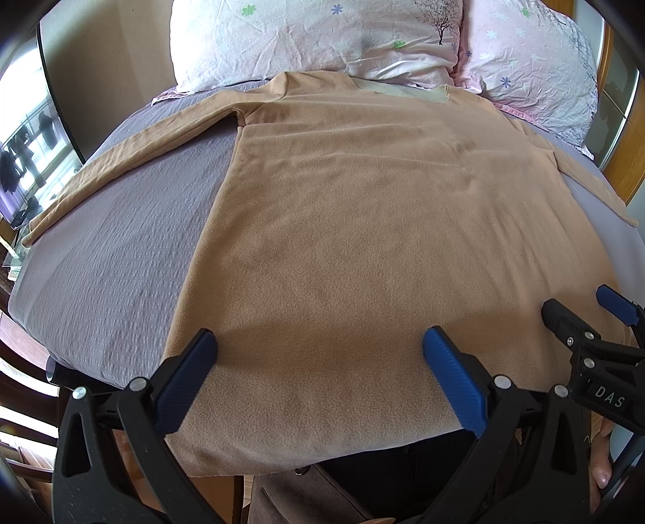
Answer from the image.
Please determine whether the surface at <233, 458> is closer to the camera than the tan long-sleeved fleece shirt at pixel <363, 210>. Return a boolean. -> true
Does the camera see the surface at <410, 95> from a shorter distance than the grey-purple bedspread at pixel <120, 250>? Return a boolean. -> false
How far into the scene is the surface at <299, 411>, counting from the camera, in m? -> Roughly 0.096 metres.
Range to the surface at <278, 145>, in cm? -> It's about 20.0 centimetres away.
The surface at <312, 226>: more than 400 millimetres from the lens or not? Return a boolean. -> false
